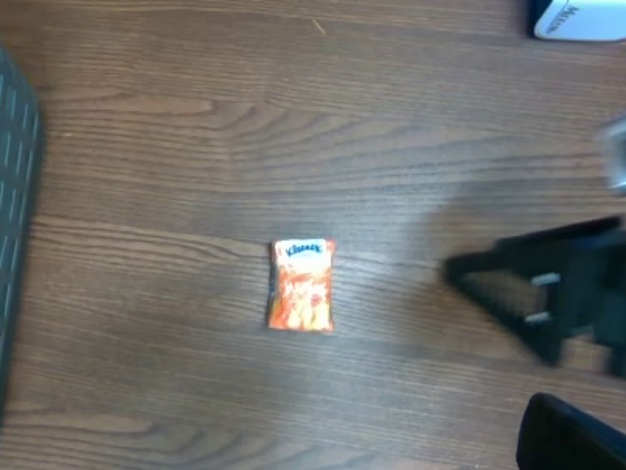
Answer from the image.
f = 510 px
From the viewpoint of this photo, pixel (589, 269) is 26.1 cm away.
The distance from the camera to pixel (213, 78) comes out to 45.7 cm.
Of pixel (592, 441) and pixel (336, 311), nearest the camera position is pixel (592, 441).
The camera's distance to pixel (230, 241) is greater than its distance to pixel (573, 253) by 17.2 cm.
Between pixel (213, 78) and pixel (589, 269), the distance is 33.6 cm.
From the lens, pixel (411, 158) is about 46.1 cm away.
